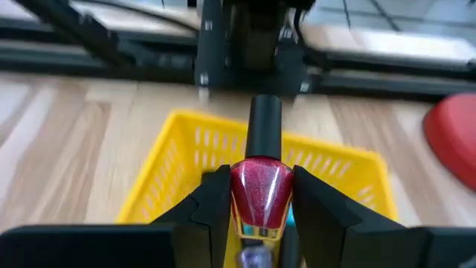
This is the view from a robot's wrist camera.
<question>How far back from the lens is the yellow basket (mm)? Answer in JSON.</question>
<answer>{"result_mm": 184}</answer>
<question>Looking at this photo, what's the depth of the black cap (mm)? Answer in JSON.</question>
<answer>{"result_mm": 103}</answer>
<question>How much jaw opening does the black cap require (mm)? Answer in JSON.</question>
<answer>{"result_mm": 14}</answer>
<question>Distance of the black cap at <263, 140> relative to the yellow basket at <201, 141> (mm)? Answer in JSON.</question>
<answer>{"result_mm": 90}</answer>
